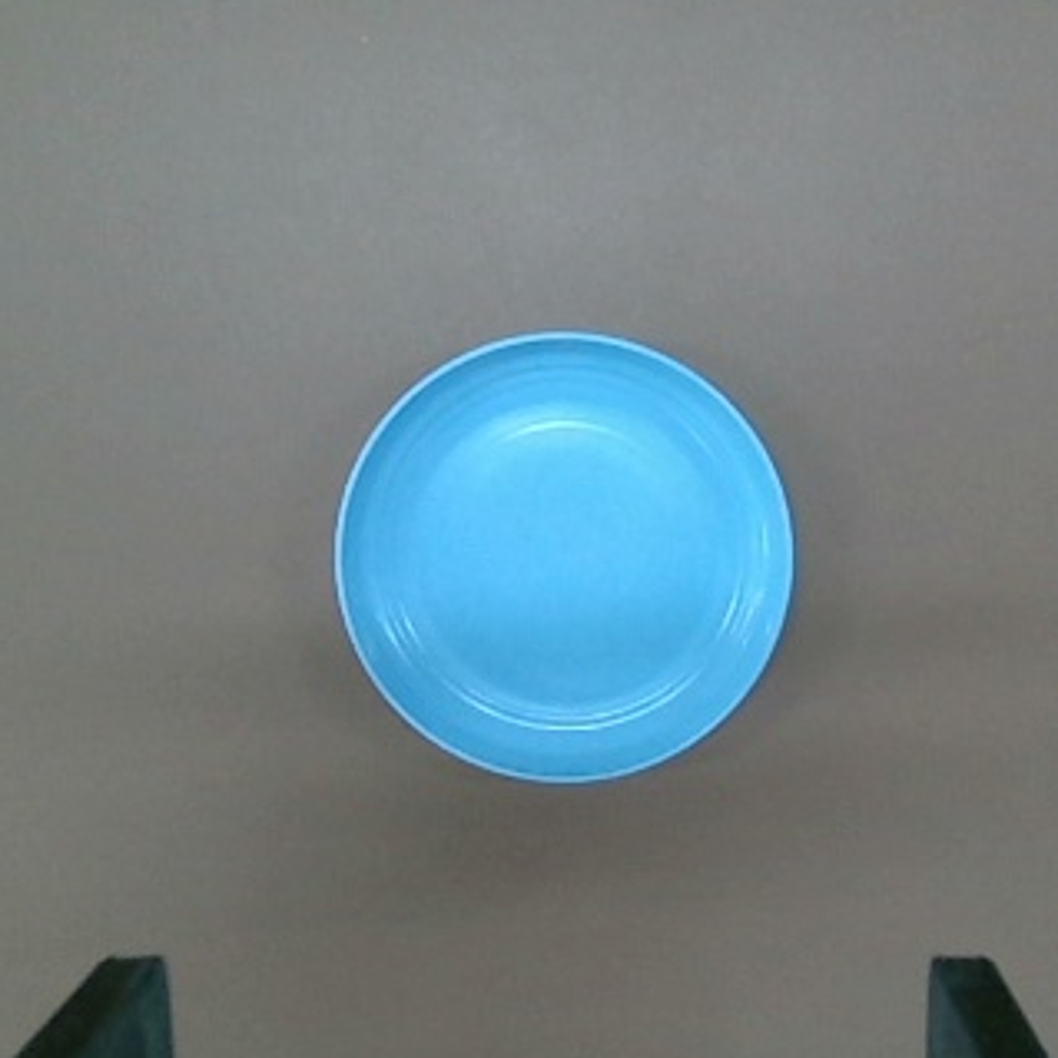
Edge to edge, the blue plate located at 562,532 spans 19.7 centimeters.
